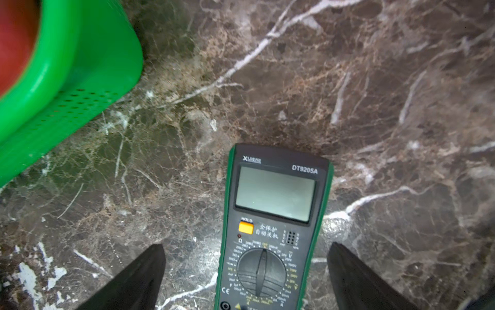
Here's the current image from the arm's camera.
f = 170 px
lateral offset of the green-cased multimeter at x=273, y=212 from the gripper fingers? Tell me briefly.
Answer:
0.023 meters to the right, roughly.
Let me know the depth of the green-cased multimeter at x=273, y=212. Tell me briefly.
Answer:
Its depth is about 0.148 meters.
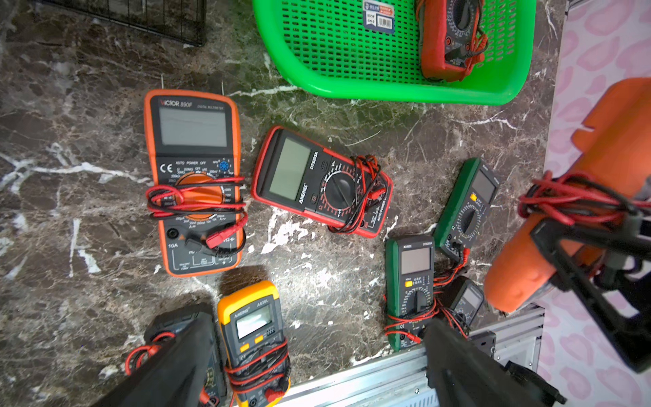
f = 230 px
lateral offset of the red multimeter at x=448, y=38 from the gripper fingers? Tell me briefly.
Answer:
0.173 meters to the right, roughly.
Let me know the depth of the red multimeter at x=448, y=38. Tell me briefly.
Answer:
Its depth is about 0.303 meters.
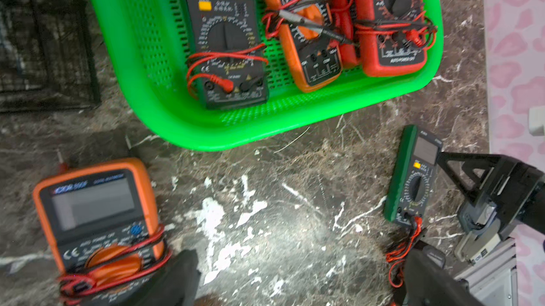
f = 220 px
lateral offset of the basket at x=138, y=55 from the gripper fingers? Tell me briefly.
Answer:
0.130 meters to the left, roughly.
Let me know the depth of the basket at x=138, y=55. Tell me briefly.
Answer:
Its depth is about 0.174 meters.
